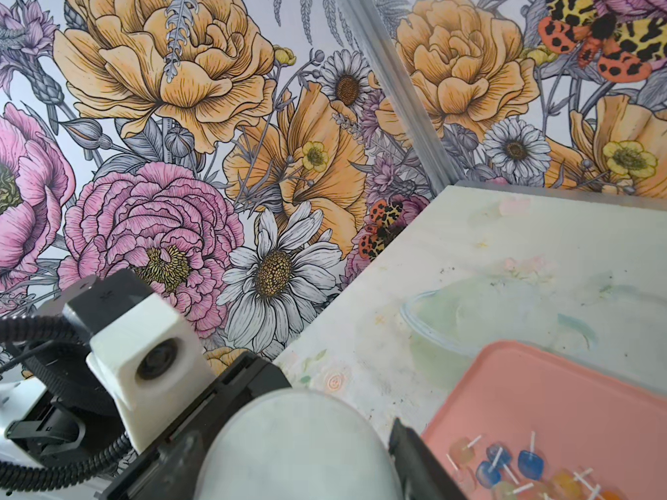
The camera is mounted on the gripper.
1. I need to line up with the pink tray seen at (661, 452). How far sideways?
314 millimeters to the right
2. How far ahead of your fingertips is the pink tray seen at (661, 452), counting only the way the gripper faces?
roughly 125 millimeters
3. up or down in the picture so the gripper points at the pink tray seen at (661, 452)
down
